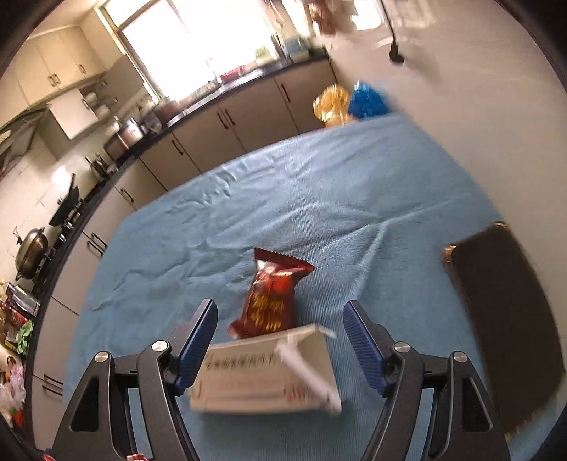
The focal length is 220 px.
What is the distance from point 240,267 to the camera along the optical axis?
21.7cm

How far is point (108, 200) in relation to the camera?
977 mm

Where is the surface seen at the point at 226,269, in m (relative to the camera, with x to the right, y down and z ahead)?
(-0.056, 0.026, 0.223)

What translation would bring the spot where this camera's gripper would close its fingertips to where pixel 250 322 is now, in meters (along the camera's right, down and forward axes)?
(-0.022, 0.017, 0.014)

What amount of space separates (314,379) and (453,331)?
0.333 ft

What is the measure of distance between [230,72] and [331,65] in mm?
836

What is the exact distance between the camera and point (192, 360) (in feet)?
0.245

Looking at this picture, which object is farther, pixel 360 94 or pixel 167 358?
pixel 360 94

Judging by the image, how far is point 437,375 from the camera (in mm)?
55

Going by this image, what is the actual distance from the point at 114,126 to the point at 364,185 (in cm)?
180.5

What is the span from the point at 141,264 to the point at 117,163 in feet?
5.053

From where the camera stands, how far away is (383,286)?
5.87 inches

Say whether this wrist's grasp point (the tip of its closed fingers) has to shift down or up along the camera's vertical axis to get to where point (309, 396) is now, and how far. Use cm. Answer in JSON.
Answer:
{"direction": "down", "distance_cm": 5.3}

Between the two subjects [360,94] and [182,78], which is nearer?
[360,94]

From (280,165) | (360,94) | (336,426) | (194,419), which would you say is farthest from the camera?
(360,94)

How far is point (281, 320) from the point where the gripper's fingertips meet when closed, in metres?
0.020

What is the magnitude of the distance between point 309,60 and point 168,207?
1157 millimetres

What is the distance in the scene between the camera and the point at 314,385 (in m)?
0.101

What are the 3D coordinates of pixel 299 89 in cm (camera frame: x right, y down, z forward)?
(11.8, -89.3, 101.8)

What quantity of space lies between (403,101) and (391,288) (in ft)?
1.806

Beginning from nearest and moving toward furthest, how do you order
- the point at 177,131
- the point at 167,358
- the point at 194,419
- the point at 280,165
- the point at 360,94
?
1. the point at 167,358
2. the point at 194,419
3. the point at 280,165
4. the point at 360,94
5. the point at 177,131

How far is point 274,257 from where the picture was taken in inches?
6.75

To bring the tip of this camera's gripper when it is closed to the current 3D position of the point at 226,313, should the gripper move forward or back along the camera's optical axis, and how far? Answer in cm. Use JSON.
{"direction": "forward", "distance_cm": 6.0}

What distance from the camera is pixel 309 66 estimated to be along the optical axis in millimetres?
908

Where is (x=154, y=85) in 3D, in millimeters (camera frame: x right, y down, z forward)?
(-1109, -1415, 1293)

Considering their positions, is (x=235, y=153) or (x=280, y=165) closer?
(x=280, y=165)

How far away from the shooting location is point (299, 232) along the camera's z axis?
215 mm
